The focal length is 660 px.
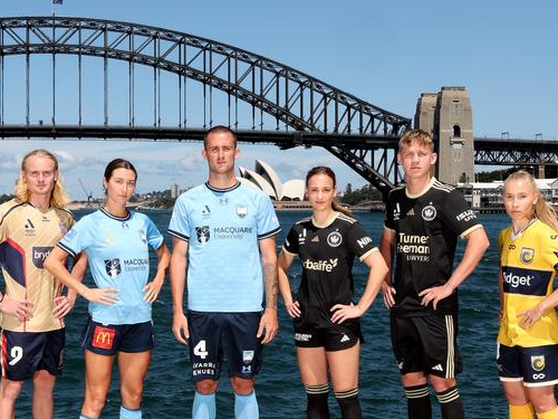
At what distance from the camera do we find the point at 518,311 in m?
4.28

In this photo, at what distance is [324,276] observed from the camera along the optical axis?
4386mm

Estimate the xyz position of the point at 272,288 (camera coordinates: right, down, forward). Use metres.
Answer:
(-0.04, 0.54, 4.44)

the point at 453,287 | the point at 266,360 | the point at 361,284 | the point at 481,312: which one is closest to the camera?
the point at 453,287

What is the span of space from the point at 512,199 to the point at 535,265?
459mm

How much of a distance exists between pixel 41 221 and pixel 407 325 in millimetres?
2626

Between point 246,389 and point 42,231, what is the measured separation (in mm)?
1779

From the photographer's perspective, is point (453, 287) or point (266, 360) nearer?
point (453, 287)

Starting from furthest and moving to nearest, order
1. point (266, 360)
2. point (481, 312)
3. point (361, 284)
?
point (361, 284)
point (481, 312)
point (266, 360)

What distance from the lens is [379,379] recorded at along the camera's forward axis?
1110cm

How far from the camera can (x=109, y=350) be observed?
4.34 metres

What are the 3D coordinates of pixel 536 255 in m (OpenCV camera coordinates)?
(1.69, 0.30, 4.28)

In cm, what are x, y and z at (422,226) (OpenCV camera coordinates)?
(95, 11, 433)

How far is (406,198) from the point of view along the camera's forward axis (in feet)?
14.7

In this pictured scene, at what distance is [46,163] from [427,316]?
282 centimetres

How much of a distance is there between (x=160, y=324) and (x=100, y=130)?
54661mm

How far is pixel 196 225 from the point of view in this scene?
173 inches

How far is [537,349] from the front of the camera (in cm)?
421

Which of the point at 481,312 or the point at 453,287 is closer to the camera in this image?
the point at 453,287

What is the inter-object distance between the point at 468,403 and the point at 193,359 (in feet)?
21.6

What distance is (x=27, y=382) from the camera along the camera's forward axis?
10.5 metres

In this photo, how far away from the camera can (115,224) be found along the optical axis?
4479 millimetres

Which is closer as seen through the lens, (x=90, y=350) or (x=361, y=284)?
(x=90, y=350)
